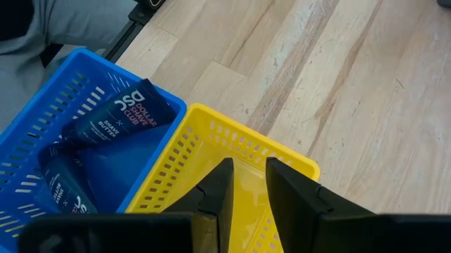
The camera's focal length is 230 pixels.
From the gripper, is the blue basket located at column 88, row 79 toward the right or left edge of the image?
Left
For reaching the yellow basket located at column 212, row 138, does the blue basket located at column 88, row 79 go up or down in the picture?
Down
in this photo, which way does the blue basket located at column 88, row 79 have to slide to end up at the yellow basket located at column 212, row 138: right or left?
Right
